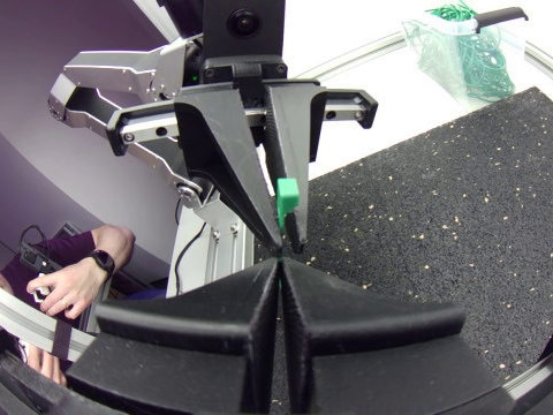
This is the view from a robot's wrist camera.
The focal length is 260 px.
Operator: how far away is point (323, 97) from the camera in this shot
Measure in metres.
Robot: Around 0.123 metres.
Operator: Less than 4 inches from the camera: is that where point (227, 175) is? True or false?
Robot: false
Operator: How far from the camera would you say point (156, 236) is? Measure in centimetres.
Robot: Approximately 151.1 centimetres.
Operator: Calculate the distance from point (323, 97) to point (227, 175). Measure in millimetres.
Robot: Somewhere around 63 millimetres.
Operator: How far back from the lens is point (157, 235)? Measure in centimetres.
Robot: It's about 152.5 centimetres away.
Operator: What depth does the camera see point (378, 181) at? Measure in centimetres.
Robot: I'd say 35.9 centimetres.
